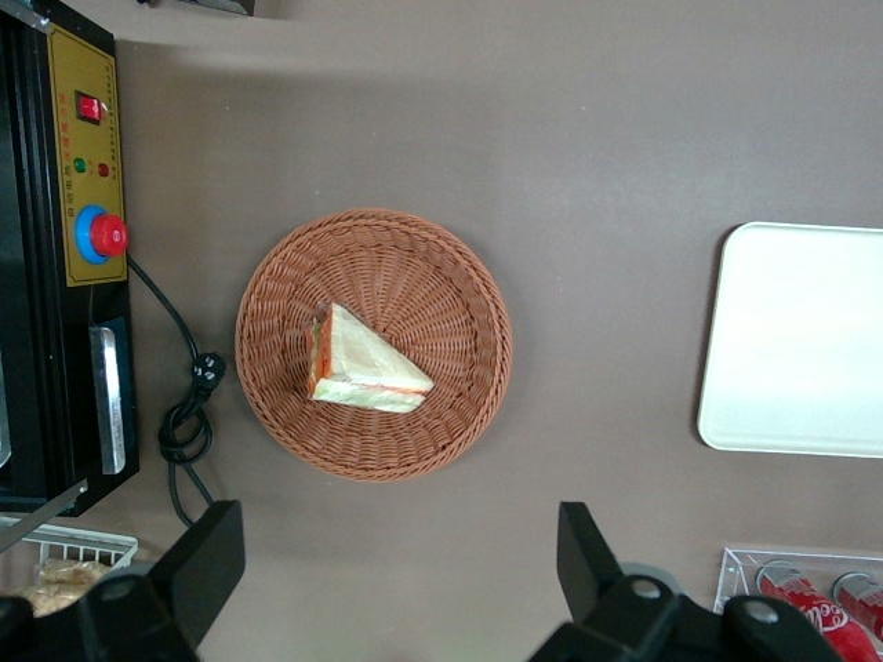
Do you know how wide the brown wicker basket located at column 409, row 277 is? 288 mm
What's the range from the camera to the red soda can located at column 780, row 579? 656 mm
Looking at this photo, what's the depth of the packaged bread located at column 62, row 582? 644 mm
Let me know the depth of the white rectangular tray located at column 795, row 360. 617 mm
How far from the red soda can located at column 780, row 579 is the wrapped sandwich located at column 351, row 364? 591 mm
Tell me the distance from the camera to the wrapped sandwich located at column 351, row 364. 507 mm
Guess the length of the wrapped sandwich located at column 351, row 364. 129 mm
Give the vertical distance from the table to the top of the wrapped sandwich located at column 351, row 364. 135 mm
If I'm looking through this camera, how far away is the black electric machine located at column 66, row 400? 507 mm
